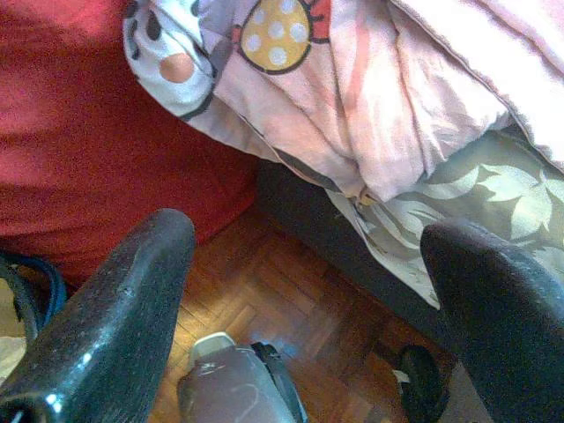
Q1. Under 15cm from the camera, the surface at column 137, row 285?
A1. yes

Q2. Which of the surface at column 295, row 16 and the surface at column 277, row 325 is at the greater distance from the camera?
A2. the surface at column 277, row 325

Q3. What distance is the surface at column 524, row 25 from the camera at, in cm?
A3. about 25.1cm

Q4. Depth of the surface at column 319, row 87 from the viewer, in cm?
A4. about 27.8cm

